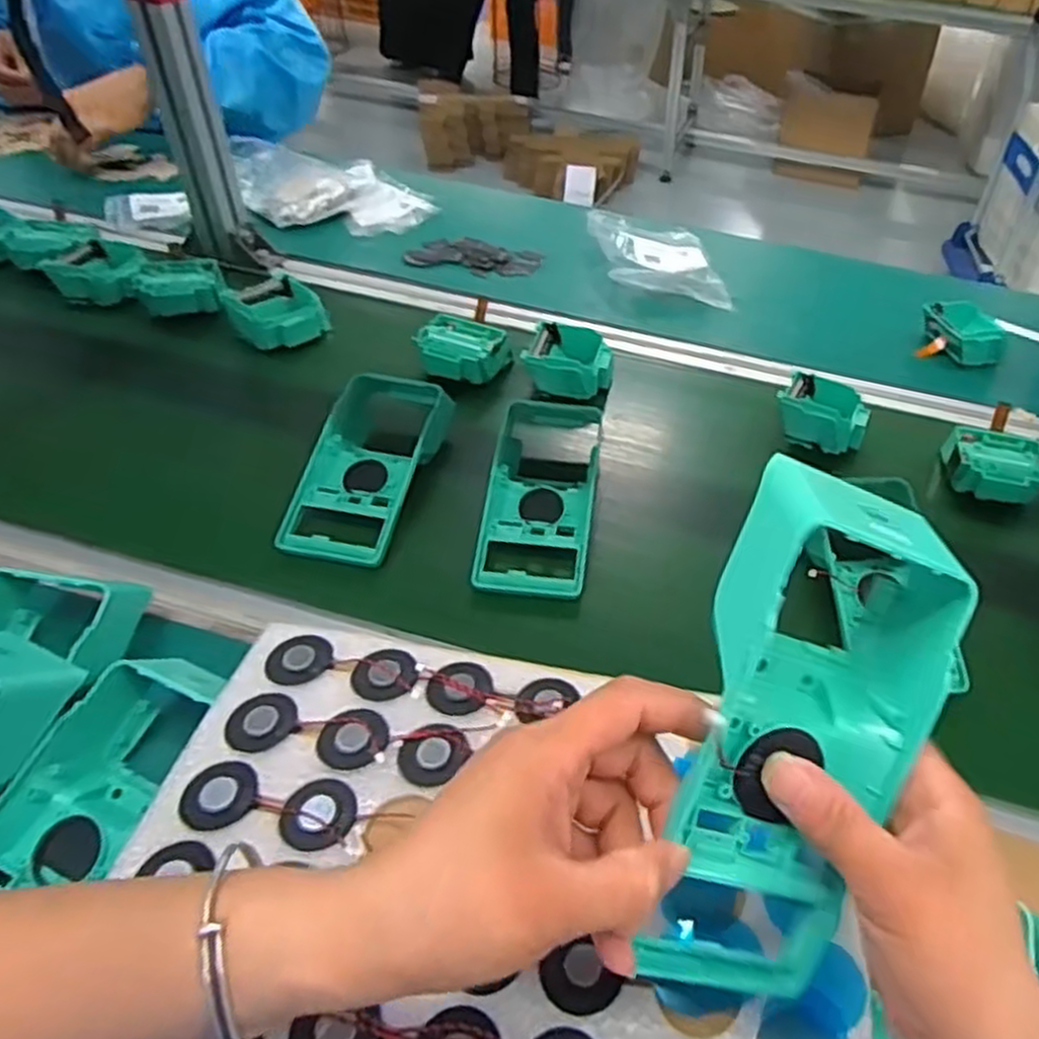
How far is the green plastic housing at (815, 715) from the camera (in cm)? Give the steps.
Edges: (872, 492), (759, 998)
Real span ≈ 19.3 cm
Apparent span = √((872 − 759)² + (998 − 492)²) = 518 px
Focal length ≈ 800 px
Distance = focal length × real span / apparent span = 800 × 19.3 / 518 = 29.8 cm
